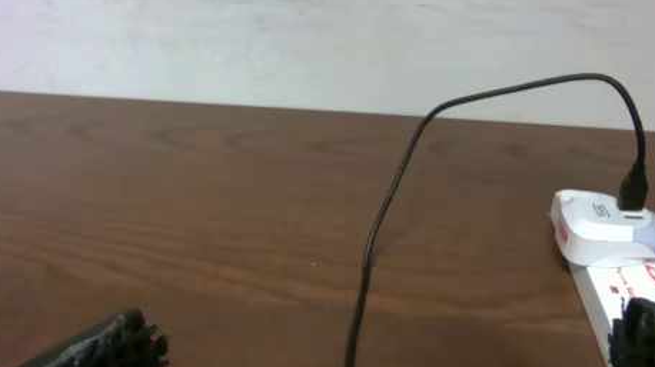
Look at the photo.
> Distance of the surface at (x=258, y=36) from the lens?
599 mm
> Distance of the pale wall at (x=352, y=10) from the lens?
557 mm
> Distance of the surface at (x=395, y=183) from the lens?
450 mm
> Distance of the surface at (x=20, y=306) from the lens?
351 mm
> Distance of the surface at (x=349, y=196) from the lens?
447 mm
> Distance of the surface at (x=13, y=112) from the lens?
671 mm
